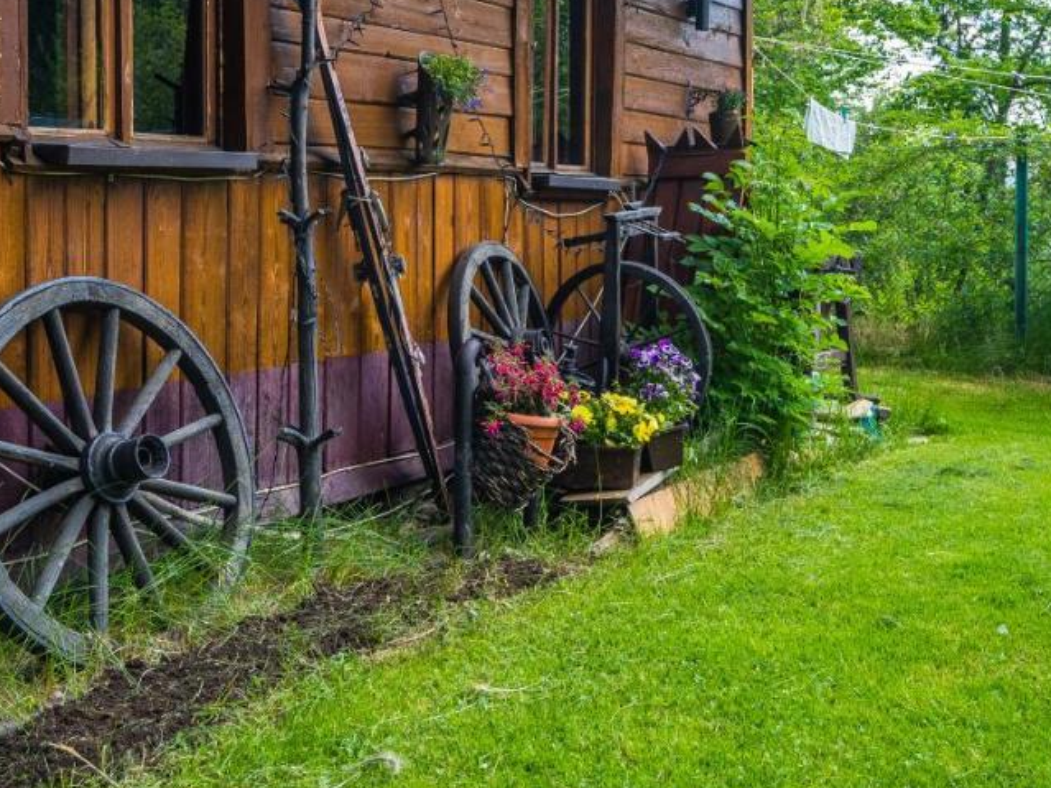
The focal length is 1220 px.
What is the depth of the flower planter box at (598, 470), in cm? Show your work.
Edge pixels: (558, 474), (635, 484)
True size ≈ 28.0 cm
Size in the image = √((635 - 558)² + (484 - 474)²) = 78 px
Depth = focal length × true size / size in the image = 1220 × 28.0 / 78 = 437.9 cm
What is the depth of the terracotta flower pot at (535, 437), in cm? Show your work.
Edge pixels: (506, 422), (568, 422)
True size ≈ 21.0 cm
Size in the image = 568 - 506 = 62 px
Depth = focal length × true size / size in the image = 1220 × 21.0 / 62 = 413.2 cm
